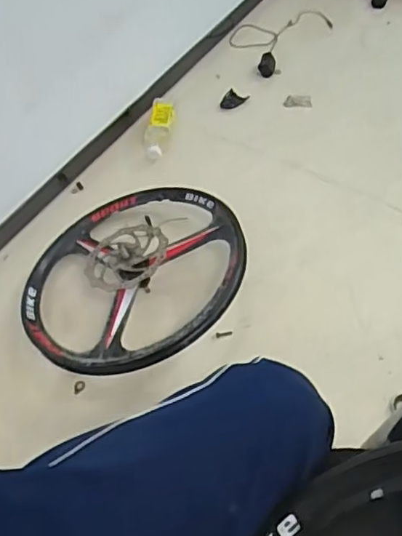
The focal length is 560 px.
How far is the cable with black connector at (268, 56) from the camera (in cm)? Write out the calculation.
Edges: (257, 70), (327, 16)
Actual span ≈ 24.2 cm
Apparent span = sqrt((327 - 257)^2 + (70 - 16)^2) = 88 px
Depth = focal length * actual span / apparent span = 560 * 24.2 / 88 = 154.0 cm
